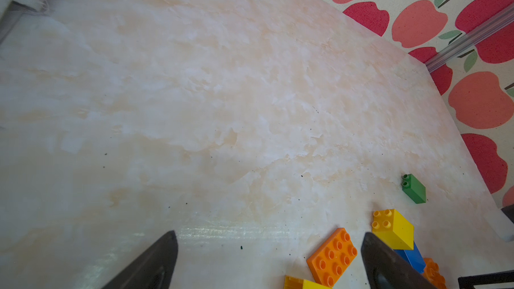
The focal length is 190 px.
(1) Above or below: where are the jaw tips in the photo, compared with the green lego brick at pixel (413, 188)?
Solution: Below
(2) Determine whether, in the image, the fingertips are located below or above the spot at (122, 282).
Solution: Above
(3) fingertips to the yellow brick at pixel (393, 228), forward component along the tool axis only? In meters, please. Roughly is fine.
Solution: 0.10 m
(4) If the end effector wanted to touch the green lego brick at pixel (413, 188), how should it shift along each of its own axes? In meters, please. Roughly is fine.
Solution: 0.25 m right, then 0.14 m down, then 0.19 m forward
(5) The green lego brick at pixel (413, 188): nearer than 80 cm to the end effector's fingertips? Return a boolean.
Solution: True
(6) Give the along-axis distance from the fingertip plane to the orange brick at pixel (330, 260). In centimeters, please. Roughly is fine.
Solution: 6 cm
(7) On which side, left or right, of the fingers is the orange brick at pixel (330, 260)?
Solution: Right
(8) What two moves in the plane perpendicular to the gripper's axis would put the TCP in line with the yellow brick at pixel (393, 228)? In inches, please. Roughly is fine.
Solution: 6 in right, then 5 in down
